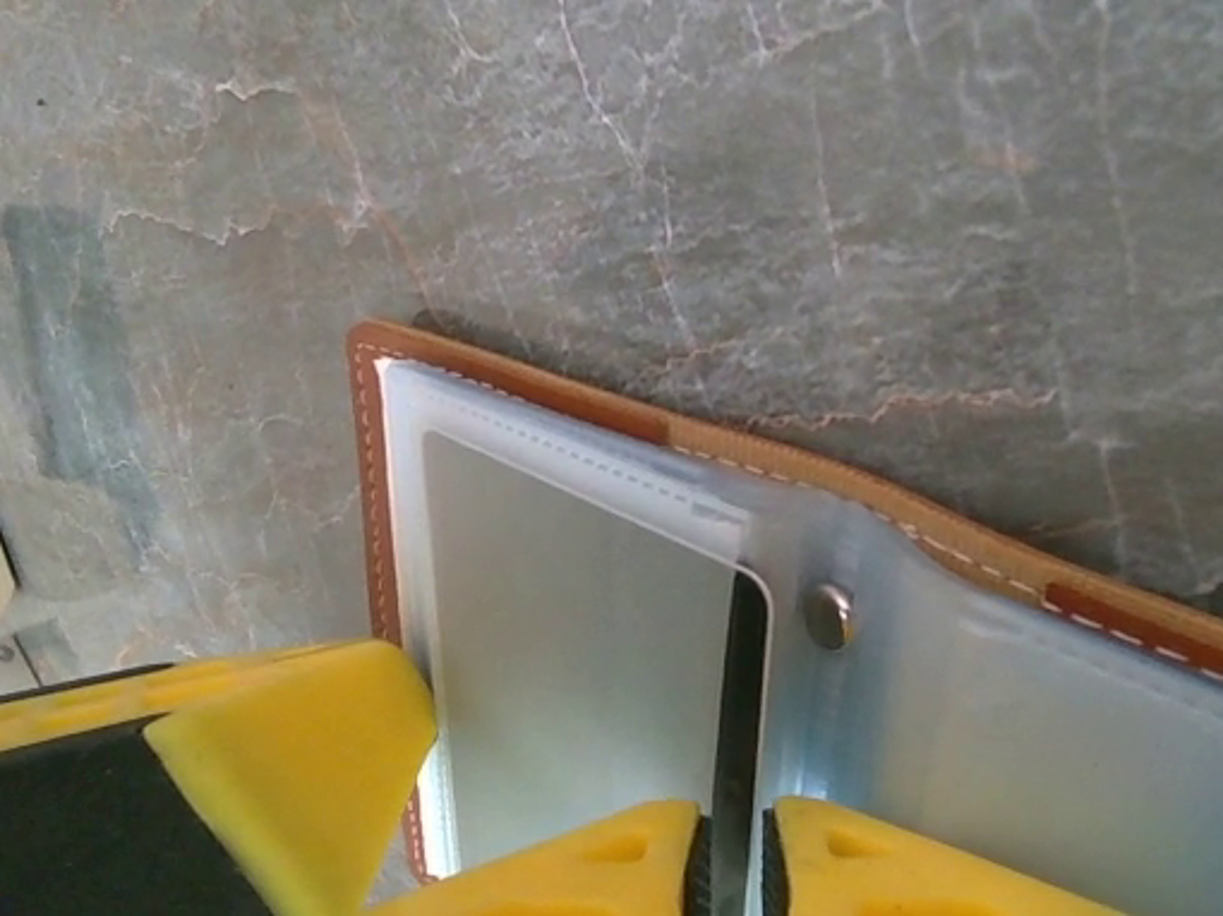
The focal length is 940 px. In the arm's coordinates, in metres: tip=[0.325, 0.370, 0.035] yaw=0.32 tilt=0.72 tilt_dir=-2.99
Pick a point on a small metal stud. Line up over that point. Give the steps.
Small metal stud: pixel (835, 615)
Going straight down, the gripper lands at: (747, 830)
Gap right in the picture ≈ 0.009 m
Gap up in the picture ≈ 0.027 m
Picture right, in the arm's axes = (cos(yaw), sin(yaw)) = (cos(0.32), sin(0.32)) = (0.949, 0.315)
Picture up, in the arm's axes = (-sin(yaw), cos(yaw)) = (-0.315, 0.949)
Move = gap right · picture right + gap up · picture up = 0.009 · (0.949, 0.315) + 0.027 · (-0.315, 0.949) = (0.000, 0.028) m
Goal = tip + move = (0.325, 0.370) + (0.000, 0.028) = (0.325, 0.398) m
Distance to move = √(0.000² + 0.028²) = 0.028 m
Lined up to begin with (within 0.02 m)? 0.028 ≥ 0.02, so no
